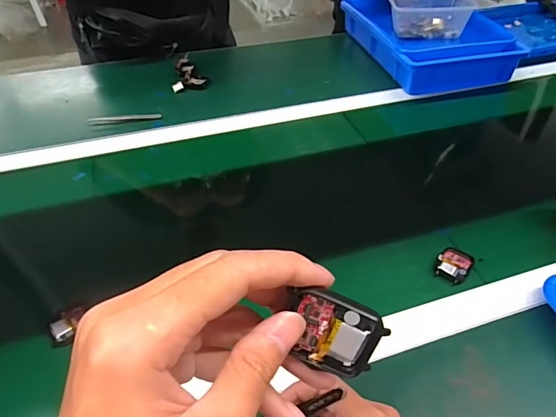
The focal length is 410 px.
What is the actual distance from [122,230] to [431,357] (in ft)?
3.71

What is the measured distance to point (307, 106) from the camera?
739 millimetres

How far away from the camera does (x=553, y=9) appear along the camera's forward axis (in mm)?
1028

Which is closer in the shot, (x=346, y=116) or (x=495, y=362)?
(x=495, y=362)

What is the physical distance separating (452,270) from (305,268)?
0.34 metres

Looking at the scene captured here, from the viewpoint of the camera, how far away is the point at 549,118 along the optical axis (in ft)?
7.00

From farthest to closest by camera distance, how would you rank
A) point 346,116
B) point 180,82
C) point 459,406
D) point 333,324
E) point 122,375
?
point 180,82
point 346,116
point 459,406
point 333,324
point 122,375

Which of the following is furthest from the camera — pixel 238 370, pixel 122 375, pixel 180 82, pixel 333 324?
pixel 180 82

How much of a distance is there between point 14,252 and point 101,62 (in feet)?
1.40

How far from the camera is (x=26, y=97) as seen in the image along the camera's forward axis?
76.9 cm

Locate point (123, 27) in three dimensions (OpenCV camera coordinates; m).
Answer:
(-0.291, -0.341, 0.835)

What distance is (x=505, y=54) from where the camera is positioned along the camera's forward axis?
29.47 inches

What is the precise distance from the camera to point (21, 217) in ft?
2.24

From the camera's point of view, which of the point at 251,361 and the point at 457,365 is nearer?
the point at 251,361

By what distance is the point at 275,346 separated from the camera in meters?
0.17

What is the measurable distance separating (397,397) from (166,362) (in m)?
0.29

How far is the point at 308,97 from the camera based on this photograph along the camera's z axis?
762 mm

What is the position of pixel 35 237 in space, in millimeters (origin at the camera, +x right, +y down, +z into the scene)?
(-412, 52, 733)

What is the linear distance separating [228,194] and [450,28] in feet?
1.89

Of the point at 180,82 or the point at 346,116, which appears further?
the point at 180,82

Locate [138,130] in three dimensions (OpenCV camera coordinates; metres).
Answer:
(-0.226, -0.126, 0.706)

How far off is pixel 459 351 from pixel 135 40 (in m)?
0.80

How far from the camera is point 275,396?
0.18 metres
